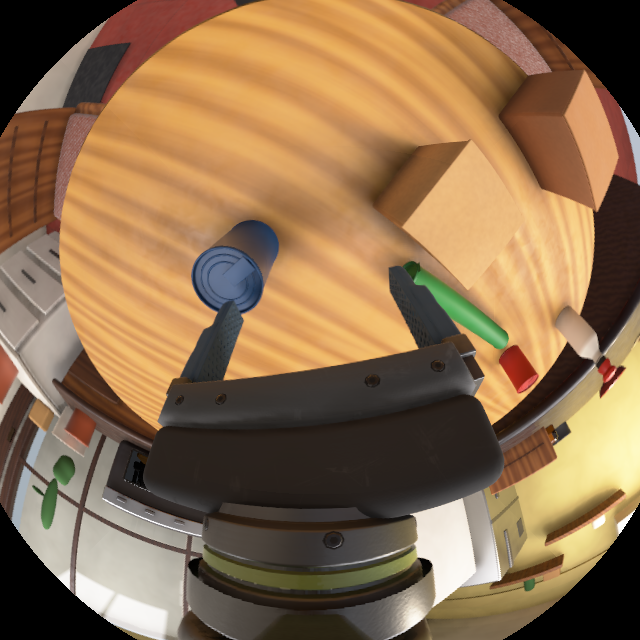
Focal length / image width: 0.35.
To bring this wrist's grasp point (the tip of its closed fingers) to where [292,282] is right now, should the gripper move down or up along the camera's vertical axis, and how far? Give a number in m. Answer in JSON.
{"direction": "up", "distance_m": 0.027}

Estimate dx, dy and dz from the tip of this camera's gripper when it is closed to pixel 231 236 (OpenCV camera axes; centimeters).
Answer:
(-6.7, -5.2, 1.2)

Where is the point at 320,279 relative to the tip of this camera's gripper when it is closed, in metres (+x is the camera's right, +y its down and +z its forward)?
(0.007, -0.031, 0.108)

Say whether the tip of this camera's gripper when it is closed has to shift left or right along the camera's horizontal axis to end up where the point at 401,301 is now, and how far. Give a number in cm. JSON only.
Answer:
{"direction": "right", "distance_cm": 5.4}

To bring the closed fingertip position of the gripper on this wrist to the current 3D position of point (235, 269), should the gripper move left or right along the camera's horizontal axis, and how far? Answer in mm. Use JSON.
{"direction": "left", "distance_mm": 57}

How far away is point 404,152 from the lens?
0.555 ft

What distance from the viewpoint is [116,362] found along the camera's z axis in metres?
0.362

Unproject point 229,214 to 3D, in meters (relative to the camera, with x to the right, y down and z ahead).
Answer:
(-0.098, -0.114, 0.207)

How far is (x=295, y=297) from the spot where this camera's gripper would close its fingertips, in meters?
0.125

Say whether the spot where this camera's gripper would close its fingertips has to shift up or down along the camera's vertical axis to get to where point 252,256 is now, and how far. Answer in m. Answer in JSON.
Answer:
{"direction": "up", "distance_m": 0.030}

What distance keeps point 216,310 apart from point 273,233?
0.336ft

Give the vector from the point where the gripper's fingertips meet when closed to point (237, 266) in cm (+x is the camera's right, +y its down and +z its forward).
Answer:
(-5.5, -2.2, 0.1)

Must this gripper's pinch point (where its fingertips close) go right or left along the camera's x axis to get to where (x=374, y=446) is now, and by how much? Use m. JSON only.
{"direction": "right", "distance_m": 0.019}

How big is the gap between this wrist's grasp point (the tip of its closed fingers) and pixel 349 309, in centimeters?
14.3

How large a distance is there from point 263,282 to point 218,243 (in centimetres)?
4.8

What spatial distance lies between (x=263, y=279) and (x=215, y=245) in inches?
1.85

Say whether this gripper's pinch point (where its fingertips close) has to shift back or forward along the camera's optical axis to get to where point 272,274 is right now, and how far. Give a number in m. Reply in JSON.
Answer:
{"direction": "forward", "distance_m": 0.102}

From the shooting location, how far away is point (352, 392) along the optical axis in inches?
2.38

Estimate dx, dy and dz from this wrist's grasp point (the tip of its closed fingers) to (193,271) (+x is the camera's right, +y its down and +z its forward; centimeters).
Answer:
(-9.3, -2.1, -0.1)

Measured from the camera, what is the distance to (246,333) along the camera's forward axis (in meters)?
0.310
